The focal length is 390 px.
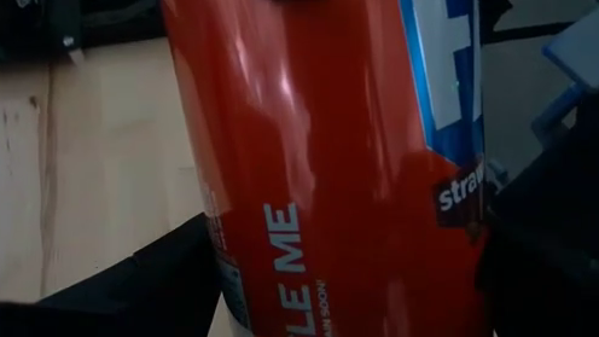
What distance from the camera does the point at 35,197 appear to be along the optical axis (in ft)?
1.017

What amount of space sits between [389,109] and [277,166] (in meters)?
0.022

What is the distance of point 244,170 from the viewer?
71 millimetres

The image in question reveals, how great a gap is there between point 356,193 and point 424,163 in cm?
1.3

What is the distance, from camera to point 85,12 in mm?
387

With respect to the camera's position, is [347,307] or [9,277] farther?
[9,277]

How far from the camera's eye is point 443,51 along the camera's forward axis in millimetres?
66

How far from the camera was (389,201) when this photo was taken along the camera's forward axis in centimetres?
7.0

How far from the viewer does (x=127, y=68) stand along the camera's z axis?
1.253 ft

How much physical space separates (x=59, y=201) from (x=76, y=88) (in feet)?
0.380

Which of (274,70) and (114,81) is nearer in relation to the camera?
(274,70)

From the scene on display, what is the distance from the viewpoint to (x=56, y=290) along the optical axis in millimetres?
277

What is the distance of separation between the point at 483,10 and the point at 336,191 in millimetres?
531

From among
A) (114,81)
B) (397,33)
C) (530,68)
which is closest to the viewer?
(397,33)

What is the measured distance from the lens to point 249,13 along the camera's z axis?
63 millimetres

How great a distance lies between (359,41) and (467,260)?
0.047 m

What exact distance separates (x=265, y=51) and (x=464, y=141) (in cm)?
4.0

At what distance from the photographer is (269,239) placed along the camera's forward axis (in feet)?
0.239

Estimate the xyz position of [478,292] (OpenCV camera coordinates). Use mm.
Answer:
(37, 26, 79)

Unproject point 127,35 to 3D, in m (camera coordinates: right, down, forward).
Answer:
(-0.174, -0.134, 0.397)

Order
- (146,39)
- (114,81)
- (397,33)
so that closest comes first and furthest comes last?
(397,33) → (114,81) → (146,39)

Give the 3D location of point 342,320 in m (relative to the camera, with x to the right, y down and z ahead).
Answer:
(0.008, 0.029, 0.075)
